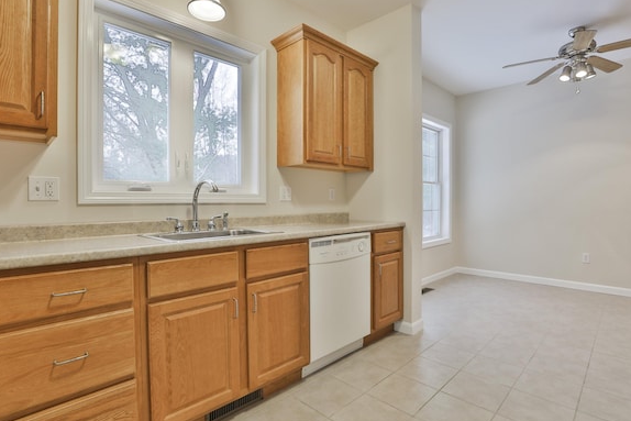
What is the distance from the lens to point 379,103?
289cm

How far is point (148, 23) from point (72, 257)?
1.53m

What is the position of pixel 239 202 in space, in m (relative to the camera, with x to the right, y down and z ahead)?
(-0.53, -0.05, 2.34)

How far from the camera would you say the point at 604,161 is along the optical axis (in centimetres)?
372

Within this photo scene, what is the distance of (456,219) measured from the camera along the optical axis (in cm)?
493

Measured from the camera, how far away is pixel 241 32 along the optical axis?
2366 mm

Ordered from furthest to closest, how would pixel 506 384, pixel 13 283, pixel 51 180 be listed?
1. pixel 506 384
2. pixel 51 180
3. pixel 13 283

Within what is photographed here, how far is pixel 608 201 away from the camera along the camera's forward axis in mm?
3714

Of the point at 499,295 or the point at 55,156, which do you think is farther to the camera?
the point at 499,295

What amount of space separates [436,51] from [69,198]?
11.5ft

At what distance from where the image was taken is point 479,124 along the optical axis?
4687 mm

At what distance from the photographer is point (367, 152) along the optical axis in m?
2.88

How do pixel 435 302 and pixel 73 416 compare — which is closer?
pixel 73 416

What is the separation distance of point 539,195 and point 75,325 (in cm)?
481

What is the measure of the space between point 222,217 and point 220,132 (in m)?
0.63

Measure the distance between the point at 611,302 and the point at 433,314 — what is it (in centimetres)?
200

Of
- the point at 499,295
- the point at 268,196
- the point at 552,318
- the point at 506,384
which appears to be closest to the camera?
the point at 506,384

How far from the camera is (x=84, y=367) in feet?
4.09

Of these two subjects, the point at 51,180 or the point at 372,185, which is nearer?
the point at 51,180

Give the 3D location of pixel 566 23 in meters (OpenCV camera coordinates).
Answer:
(2.24, -1.67, 2.88)

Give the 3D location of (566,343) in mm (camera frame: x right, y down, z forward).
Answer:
(1909, 1009, 2486)

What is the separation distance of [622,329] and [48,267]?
391cm

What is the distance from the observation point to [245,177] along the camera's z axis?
8.23 ft
